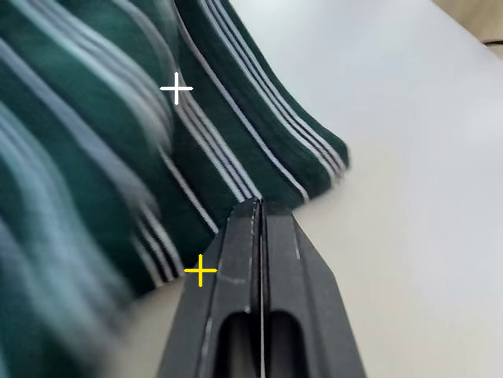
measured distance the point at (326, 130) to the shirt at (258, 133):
3.5 cm
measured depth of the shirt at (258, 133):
11.5 cm
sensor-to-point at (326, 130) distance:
12.1 cm
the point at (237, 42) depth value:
12.5 cm
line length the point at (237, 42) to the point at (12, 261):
13.4 cm
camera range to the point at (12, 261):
7.8 cm
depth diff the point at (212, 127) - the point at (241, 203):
2.7 cm
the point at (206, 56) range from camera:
12.1 cm
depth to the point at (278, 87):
12.3 cm
